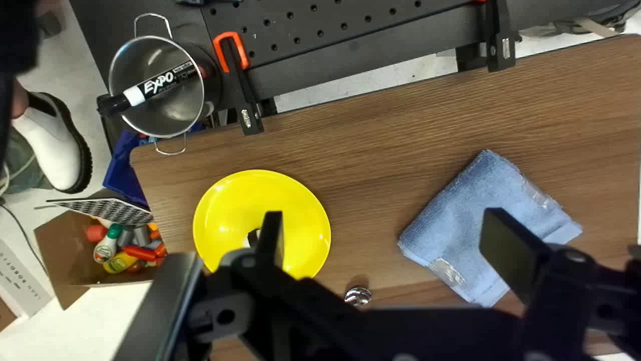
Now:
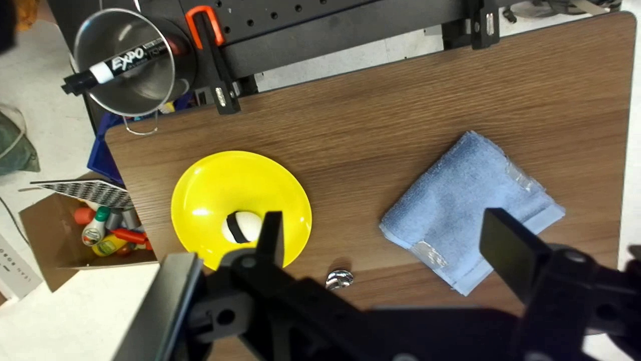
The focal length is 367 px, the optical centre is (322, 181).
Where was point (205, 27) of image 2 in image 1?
[232, 52]
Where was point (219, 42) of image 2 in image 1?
[244, 66]
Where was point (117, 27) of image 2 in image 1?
[147, 52]
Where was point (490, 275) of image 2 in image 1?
[508, 292]
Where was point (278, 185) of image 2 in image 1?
[297, 202]
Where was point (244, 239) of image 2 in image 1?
hidden
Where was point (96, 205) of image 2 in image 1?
[108, 223]
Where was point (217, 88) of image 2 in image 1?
[243, 110]
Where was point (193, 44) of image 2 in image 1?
[219, 68]
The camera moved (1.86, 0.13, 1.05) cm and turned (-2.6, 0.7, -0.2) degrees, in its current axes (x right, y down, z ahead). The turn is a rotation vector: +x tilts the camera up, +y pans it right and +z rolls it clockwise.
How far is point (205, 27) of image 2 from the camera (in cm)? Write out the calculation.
In image 1: (232, 52)
Lens distortion: small
Corrected for the turn = (232, 52) rotated by (2.6, -0.7, 0.2) degrees = (226, 32)
Parallax in x = 226 - 205 = 21 px
Pixels from centre = 226 - 322 = -96 px
Depth = (focal length · move right - pixels from centre · move ahead) / parallax = (367 · 1.86 - (-96) · 1.05) / 21 = (682.62 - (-100.8)) / 21 = 783.42 / 21 = 37.3 cm
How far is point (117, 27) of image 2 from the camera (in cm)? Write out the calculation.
In image 1: (147, 52)
Lens distortion: small
Corrected for the turn = (147, 52) rotated by (2.6, -0.7, 0.2) degrees = (139, 31)
Parallax in x = 139 - 117 = 22 px
Pixels from centre = 139 - 322 = -183 px
Depth = (focal length · move right - pixels from centre · move ahead) / parallax = (367 · 1.86 - (-183) · 1.05) / 22 = (682.62 - (-192.15)) / 22 = 874.77 / 22 = 39.8 cm
